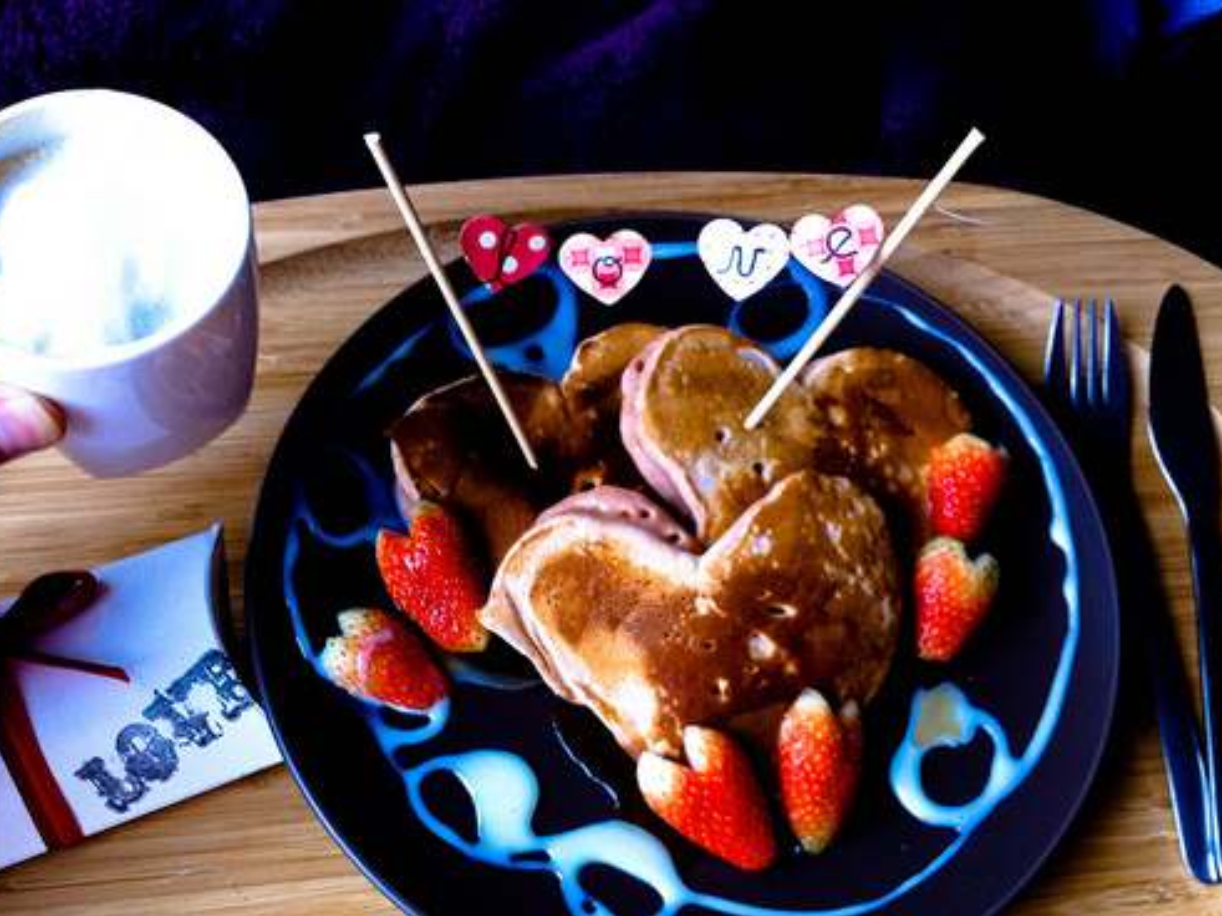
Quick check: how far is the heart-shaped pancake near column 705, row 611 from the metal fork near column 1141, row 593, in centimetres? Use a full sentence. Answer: A string stretched from the heart-shaped pancake near column 705, row 611 to the metal fork near column 1141, row 593 would measure 14.2 cm.
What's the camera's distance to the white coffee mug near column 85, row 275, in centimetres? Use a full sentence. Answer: The estimated depth of the white coffee mug near column 85, row 275 from the camera is 45.4 cm.
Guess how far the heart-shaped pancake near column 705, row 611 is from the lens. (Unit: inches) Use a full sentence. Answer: The heart-shaped pancake near column 705, row 611 is at a depth of 19.8 in.
